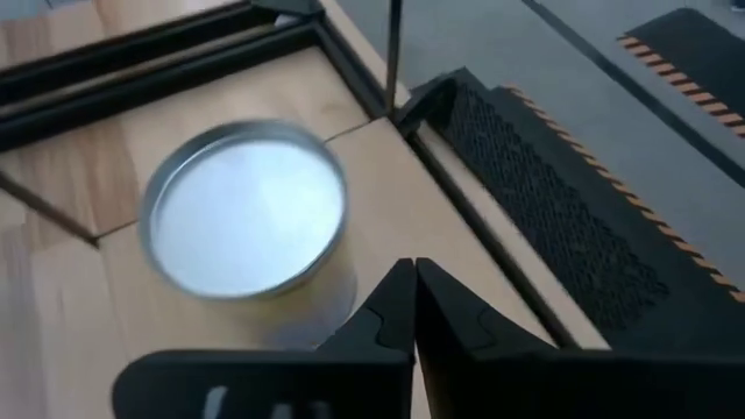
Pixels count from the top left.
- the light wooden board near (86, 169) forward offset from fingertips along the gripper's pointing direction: 19.1 centimeters.
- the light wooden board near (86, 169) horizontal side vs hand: Left.
